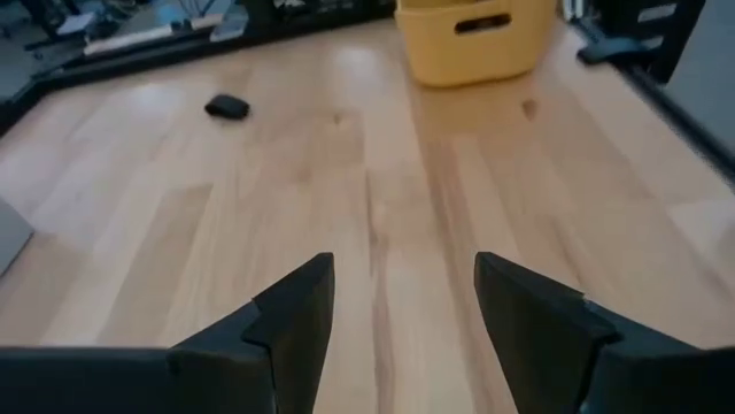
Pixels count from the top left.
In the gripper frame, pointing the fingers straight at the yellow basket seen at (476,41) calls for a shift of 3.2 in right and 3.3 in up.
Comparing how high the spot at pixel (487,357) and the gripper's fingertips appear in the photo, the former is lower.
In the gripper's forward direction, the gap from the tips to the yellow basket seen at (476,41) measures 10.0 in.
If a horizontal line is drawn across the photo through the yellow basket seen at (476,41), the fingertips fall below it.
